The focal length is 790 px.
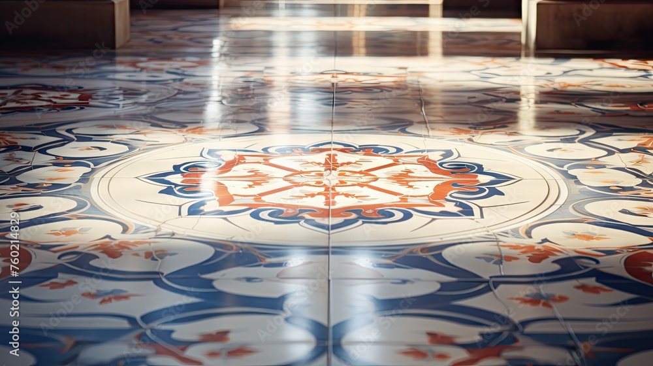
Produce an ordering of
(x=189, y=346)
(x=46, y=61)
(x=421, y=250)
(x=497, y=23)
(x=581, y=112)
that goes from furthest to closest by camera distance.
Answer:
(x=497, y=23) → (x=46, y=61) → (x=581, y=112) → (x=421, y=250) → (x=189, y=346)

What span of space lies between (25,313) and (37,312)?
0.02 meters

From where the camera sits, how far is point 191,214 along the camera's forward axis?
7.07ft

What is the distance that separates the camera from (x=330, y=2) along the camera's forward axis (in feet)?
34.2

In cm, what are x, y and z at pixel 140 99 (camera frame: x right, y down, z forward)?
(-91, -41, 388)

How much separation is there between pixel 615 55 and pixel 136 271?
4.65 metres

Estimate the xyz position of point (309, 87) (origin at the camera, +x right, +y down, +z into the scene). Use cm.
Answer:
(-9, -51, 423)

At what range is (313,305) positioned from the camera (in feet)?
5.18

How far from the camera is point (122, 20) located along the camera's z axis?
6.15 m

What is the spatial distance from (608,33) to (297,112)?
327cm

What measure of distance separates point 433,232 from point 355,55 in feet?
12.0

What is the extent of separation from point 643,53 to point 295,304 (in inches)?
190

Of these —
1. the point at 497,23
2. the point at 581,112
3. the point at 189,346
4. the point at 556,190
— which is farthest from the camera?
the point at 497,23

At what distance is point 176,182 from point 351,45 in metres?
3.88

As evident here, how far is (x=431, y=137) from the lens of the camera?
122 inches

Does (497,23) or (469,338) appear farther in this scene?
(497,23)

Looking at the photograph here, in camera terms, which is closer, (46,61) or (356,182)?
(356,182)

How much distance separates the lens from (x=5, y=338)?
1425 millimetres

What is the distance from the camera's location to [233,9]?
9531 mm

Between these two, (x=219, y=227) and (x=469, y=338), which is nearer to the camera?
(x=469, y=338)

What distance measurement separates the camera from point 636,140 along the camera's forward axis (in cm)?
308

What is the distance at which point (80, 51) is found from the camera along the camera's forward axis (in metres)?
5.70

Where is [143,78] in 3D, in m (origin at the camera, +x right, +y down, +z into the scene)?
(-1.05, -0.60, 4.55)
